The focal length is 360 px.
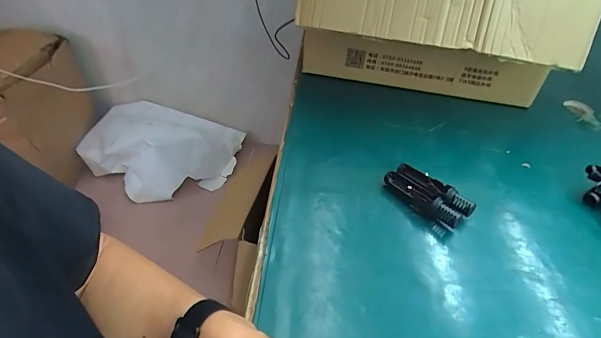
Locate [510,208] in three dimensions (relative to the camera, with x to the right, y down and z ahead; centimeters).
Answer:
(31.8, 5.9, 54.3)

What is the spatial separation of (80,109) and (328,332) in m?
1.509

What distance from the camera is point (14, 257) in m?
0.247

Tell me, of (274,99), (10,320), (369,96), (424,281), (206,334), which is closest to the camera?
(10,320)

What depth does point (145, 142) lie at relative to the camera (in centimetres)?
147.3

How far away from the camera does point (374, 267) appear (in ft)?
1.443

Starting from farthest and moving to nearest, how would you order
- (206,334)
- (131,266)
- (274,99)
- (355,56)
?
(274,99), (355,56), (131,266), (206,334)

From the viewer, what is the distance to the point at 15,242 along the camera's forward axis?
0.248m

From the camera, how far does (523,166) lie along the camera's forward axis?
0.621 m

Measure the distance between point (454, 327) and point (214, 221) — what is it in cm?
131.8

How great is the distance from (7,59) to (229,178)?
3.115 feet

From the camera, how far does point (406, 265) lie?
1.470 ft

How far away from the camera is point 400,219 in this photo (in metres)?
0.514

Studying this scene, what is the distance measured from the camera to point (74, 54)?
5.215 ft

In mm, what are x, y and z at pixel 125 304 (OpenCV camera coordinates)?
(-167, 129, 341)

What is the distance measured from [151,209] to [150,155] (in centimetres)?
22.8

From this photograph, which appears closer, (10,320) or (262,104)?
(10,320)

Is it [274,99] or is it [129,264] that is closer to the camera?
[129,264]

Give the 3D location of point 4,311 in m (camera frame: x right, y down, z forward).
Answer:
(-0.193, 0.093, 0.233)

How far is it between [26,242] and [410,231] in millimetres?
427

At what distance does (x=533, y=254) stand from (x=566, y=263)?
0.038m

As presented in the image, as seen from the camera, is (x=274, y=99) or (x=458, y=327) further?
(x=274, y=99)

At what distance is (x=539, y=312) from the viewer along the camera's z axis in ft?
1.356
